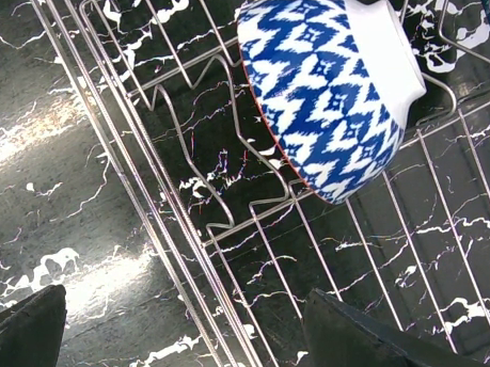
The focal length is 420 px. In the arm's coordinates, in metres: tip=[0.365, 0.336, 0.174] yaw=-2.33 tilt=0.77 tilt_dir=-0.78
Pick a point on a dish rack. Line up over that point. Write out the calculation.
Dish rack: at (90, 32)
Spot straight below the gripper: (178, 248)
Offset right in the picture ≈ -0.059 m
Offset up in the picture ≈ 0.151 m
Picture right, in the arm's axes = (cos(yaw), sin(yaw)) = (cos(-2.33), sin(-2.33)) = (-0.688, -0.725)
Picture up, in the arm's axes = (-sin(yaw), cos(yaw)) = (0.725, -0.688)
Move = offset right × picture right + offset up × picture up = -0.059 × (-0.688, -0.725) + 0.151 × (0.725, -0.688) = (0.150, -0.061) m
Goal = tip + move = (0.365, 0.336) + (0.150, -0.061) = (0.515, 0.275) m
Length of the move = √(0.150² + (-0.061)²) = 0.162 m
Lined up already (within 0.02 m)? 0.162 ≥ 0.02, so no
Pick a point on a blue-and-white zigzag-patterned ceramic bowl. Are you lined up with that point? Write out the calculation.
Blue-and-white zigzag-patterned ceramic bowl: at (332, 68)
Spot straight below the gripper: (178, 248)
Offset right in the picture ≈ 0.065 m
Offset up in the picture ≈ 0.089 m
Picture right, in the arm's axes = (cos(yaw), sin(yaw)) = (cos(-2.33), sin(-2.33)) = (-0.688, -0.725)
Picture up, in the arm's axes = (-sin(yaw), cos(yaw)) = (0.725, -0.688)
Move = offset right × picture right + offset up × picture up = 0.065 × (-0.688, -0.725) + 0.089 × (0.725, -0.688) = (0.020, -0.108) m
Goal = tip + move = (0.365, 0.336) + (0.020, -0.108) = (0.385, 0.228) m
Length of the move = √(0.020² + (-0.108)²) = 0.110 m
Lined up (within 0.02 m)? 0.110 ≥ 0.02, so no
